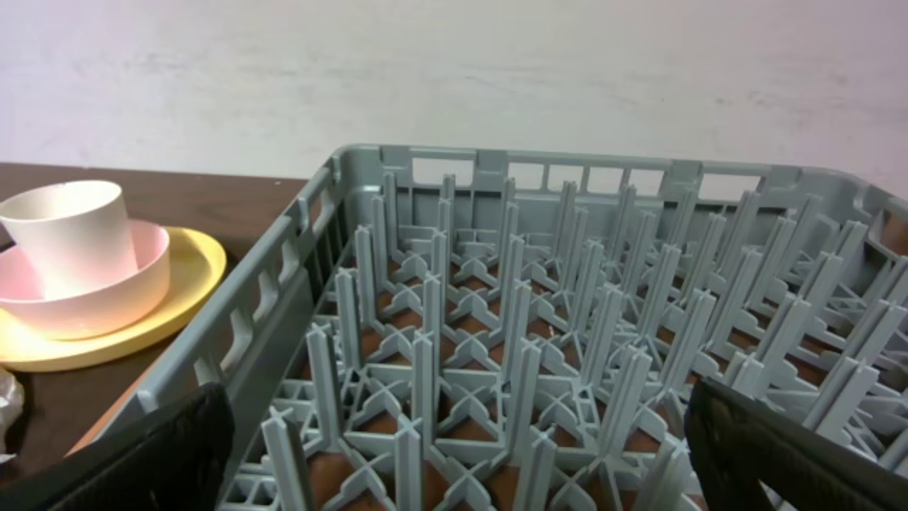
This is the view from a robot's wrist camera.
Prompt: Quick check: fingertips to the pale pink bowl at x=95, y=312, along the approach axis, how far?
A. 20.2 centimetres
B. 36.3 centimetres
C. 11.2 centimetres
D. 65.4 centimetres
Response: A.

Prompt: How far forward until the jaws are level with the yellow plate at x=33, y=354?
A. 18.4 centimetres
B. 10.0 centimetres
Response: A.

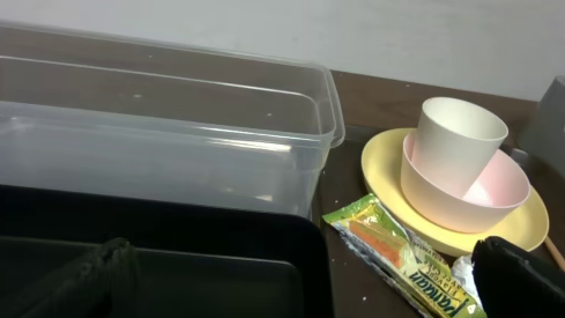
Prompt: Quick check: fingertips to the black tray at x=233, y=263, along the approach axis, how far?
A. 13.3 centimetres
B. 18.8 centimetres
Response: A.

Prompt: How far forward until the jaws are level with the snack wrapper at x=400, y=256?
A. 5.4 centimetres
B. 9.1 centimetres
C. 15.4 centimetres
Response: C.

